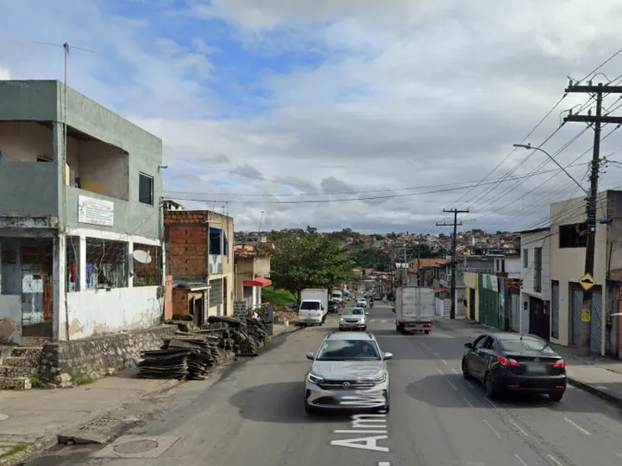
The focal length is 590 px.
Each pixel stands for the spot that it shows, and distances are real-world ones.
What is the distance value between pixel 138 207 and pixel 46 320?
6.25m

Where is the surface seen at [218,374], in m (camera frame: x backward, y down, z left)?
(-17.88, 4.30, 2.78)

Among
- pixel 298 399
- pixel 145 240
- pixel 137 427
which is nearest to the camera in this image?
pixel 137 427

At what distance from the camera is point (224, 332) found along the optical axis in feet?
74.3

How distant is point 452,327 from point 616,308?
2191cm

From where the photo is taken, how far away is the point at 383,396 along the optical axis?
10790 millimetres

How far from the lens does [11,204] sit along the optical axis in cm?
1572

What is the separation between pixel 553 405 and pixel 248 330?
1584 centimetres

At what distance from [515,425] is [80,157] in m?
17.0

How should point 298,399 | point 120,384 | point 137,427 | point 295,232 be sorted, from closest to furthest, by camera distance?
point 137,427 < point 298,399 < point 120,384 < point 295,232

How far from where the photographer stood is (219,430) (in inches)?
398

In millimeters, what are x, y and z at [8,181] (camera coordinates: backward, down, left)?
(-15757, -1289, 7749)

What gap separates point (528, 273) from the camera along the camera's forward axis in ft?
112

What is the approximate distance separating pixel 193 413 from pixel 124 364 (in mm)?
7055

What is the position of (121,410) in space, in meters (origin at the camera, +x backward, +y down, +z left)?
(-12.06, 3.62, 3.85)

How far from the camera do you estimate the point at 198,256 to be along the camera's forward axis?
99.0 ft

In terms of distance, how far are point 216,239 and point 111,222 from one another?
12.0 m

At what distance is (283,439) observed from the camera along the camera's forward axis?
9.28 m

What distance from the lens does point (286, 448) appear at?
343 inches

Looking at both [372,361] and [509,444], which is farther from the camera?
[372,361]

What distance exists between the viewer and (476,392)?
44.8ft

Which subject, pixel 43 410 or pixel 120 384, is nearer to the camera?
pixel 43 410

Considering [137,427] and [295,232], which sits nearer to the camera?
[137,427]
